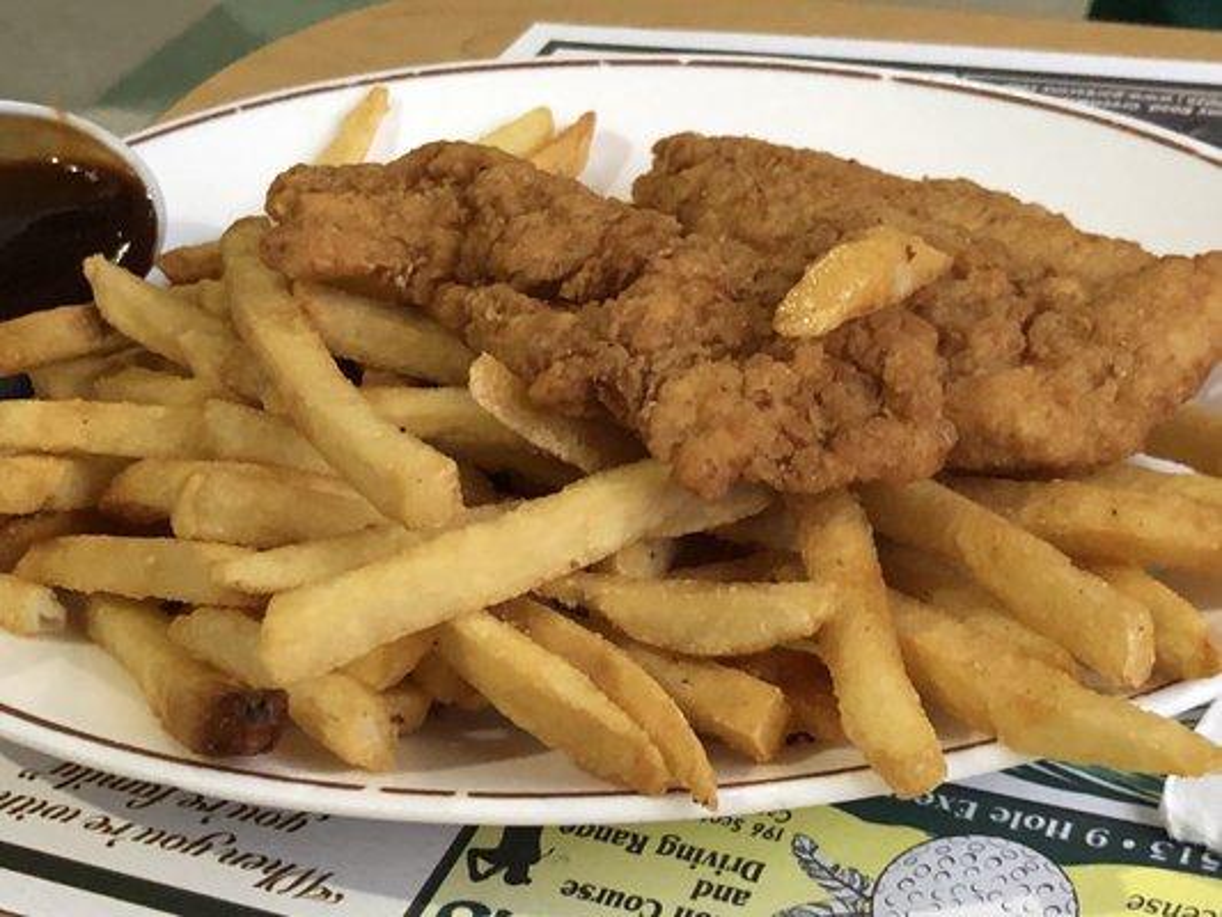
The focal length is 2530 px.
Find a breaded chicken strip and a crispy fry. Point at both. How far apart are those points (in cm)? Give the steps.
Breaded chicken strip: at (622, 317), depth ~ 45.3 cm
Crispy fry: at (466, 567), depth ~ 42.5 cm
Offset in the image plane ~ 5.1 cm
Depth offset = 45.3 - 42.5 = 2.8 cm
Distance = sqrt(offset in the image plane**2 + depth offset**2) = sqrt(5.1**2 + 2.8**2) = 5.8 cm
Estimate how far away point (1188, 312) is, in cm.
46.0
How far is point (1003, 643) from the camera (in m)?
0.423
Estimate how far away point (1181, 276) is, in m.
0.468
